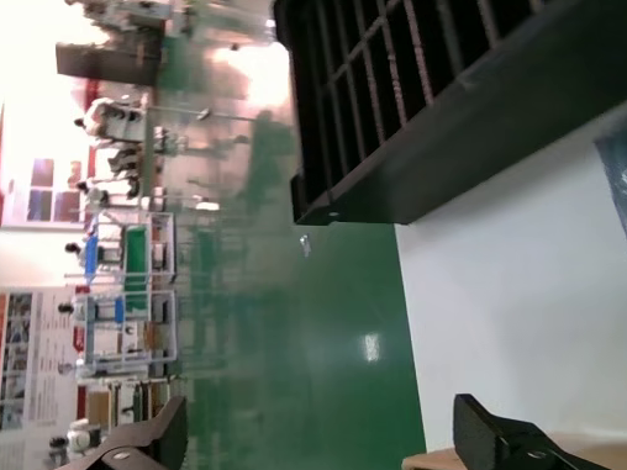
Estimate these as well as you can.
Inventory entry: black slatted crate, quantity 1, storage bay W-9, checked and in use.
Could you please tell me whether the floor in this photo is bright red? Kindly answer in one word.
No
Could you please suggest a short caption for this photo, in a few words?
Black slatted crate above a shiny green floor
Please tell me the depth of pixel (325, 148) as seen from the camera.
approximately 0.58 m
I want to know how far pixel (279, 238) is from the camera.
approximately 3.39 m
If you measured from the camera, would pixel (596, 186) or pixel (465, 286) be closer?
pixel (596, 186)
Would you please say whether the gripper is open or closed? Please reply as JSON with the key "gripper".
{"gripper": "open"}
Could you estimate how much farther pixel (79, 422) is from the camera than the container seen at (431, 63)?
approximately 5.71 m
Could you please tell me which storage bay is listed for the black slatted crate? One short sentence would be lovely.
The crate is listed in storage bay W-9.
